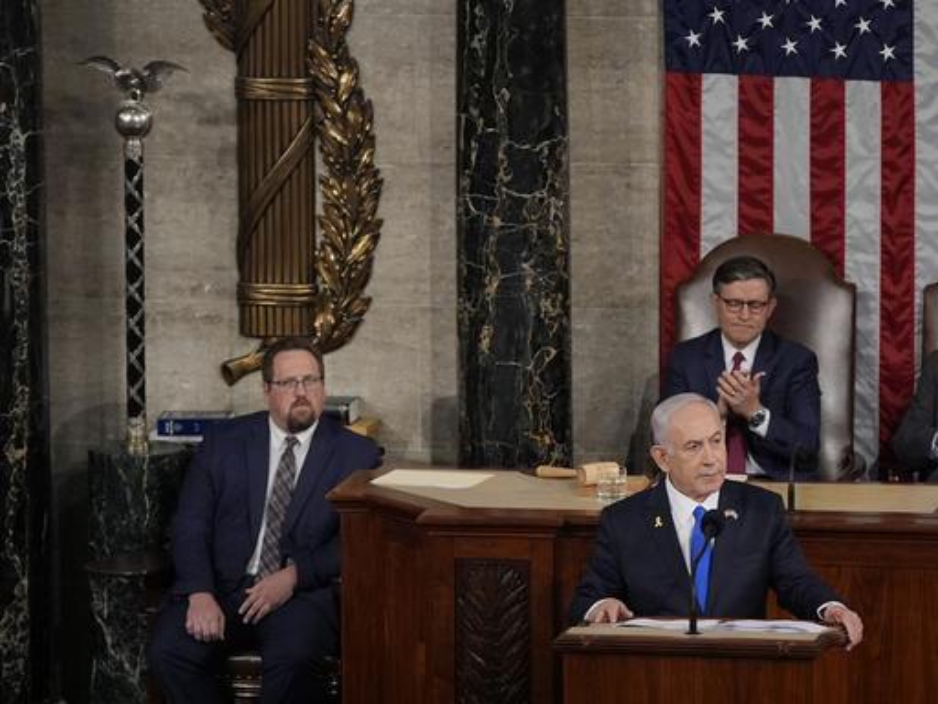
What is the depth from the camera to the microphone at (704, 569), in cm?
1181.2
